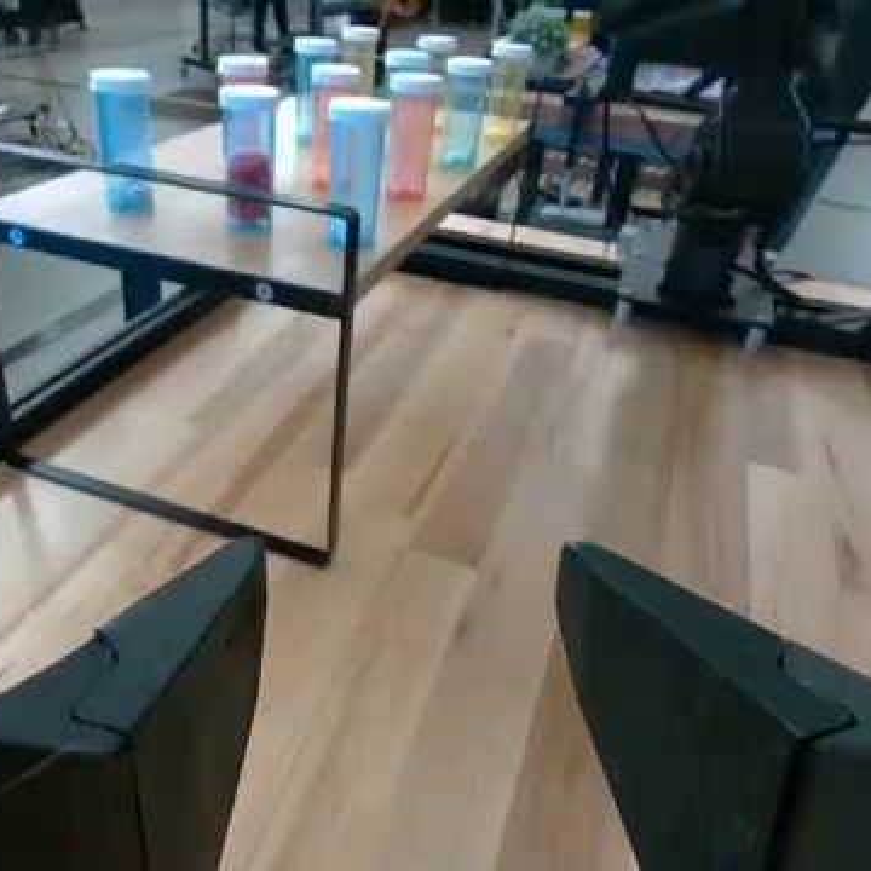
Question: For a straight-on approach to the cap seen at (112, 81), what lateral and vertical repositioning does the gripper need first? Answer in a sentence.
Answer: Correction is 11.9 cm left and 8.8 cm up.

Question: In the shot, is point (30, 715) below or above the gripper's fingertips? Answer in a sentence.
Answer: Point (30, 715) appears below the gripper's fingertips in the shot.

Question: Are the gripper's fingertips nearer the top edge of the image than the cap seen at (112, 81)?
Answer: No.

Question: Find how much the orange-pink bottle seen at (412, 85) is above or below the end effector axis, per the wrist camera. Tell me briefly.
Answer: 9.0 cm up in the tool frame.

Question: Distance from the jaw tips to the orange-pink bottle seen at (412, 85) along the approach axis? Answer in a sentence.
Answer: The orange-pink bottle seen at (412, 85) is 34.3 cm ahead.

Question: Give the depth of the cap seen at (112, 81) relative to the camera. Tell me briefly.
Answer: Roughly 34.6 cm.

